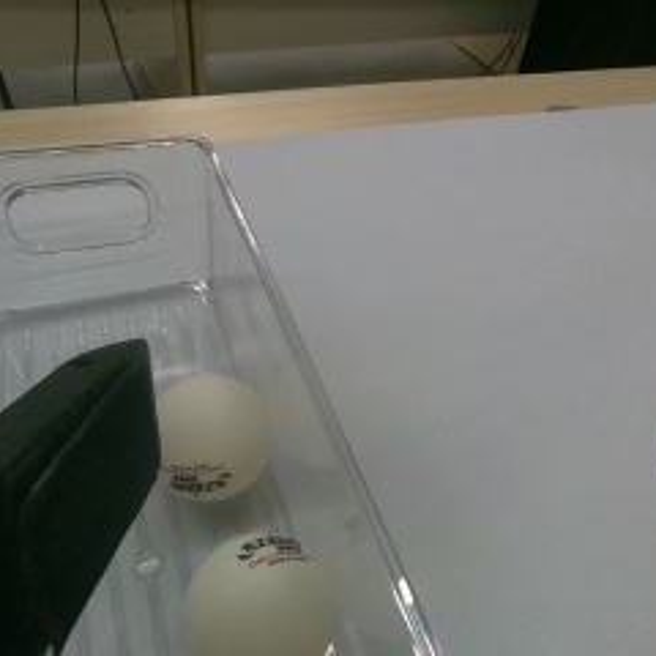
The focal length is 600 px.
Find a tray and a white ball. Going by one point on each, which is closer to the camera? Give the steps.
Tray: at (64, 250), depth ≈ 23.8 cm
White ball: at (211, 411), depth ≈ 17.6 cm
Depths: 17.6 < 23.8
Closer: white ball
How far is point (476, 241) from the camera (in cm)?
32.4
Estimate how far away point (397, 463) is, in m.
0.223
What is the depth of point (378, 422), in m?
0.234
